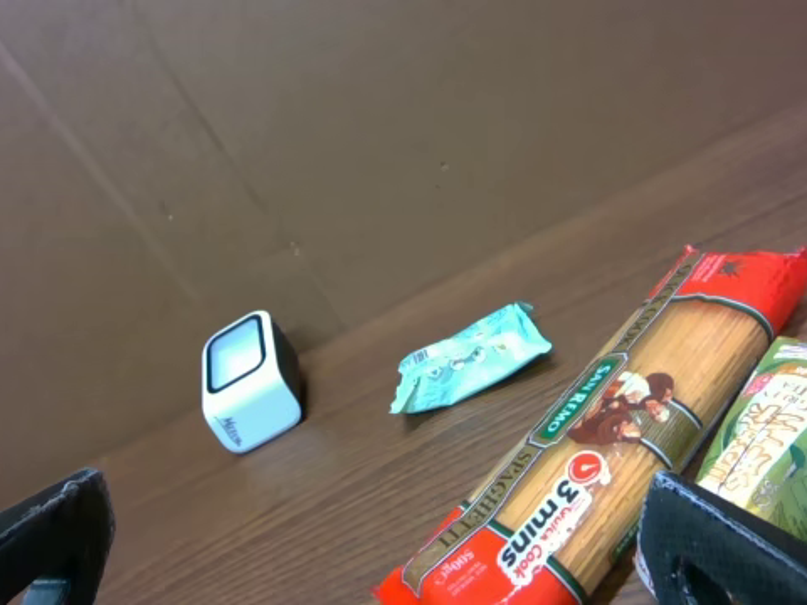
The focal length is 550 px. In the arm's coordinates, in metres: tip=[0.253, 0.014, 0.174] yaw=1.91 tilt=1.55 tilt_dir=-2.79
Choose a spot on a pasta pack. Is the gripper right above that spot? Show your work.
Pasta pack: pixel (632, 439)
Going straight down, the gripper lands: below the picture
Gap right in the picture: about 0.056 m
Gap up in the picture: about 0.146 m
Picture right, in the arm's axes = (cos(yaw), sin(yaw)) = (cos(1.91), sin(1.91)) = (-0.333, 0.943)
Picture up, in the arm's axes = (-sin(yaw), cos(yaw)) = (-0.943, -0.333)
Move = gap right * picture right + gap up * picture up = 0.056 * (-0.333, 0.943) + 0.146 * (-0.943, -0.333) = (-0.156, 0.004) m
Goal = tip + move = (0.253, 0.014) + (-0.156, 0.004) = (0.097, 0.018) m
Length of the move = sqrt((-0.156)^2 + 0.004^2) = 0.156 m
Lined up (within 0.02 m)? 0.156 >= 0.02, so no
